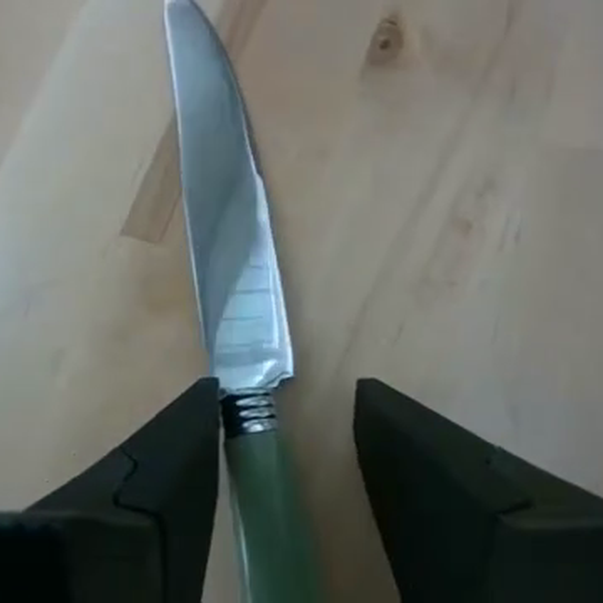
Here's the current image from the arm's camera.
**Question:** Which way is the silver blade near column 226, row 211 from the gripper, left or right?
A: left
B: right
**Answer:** A: left

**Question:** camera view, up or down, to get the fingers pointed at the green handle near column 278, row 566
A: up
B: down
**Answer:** B: down

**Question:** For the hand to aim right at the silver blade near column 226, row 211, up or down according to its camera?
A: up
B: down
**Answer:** A: up

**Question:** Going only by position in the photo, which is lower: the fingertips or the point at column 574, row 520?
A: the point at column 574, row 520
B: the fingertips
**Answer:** A: the point at column 574, row 520

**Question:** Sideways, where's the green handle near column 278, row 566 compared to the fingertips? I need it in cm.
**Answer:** left by 0.3 centimetres

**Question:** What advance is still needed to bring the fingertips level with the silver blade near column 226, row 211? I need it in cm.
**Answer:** 2.7 centimetres

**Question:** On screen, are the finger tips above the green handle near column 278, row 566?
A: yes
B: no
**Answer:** A: yes

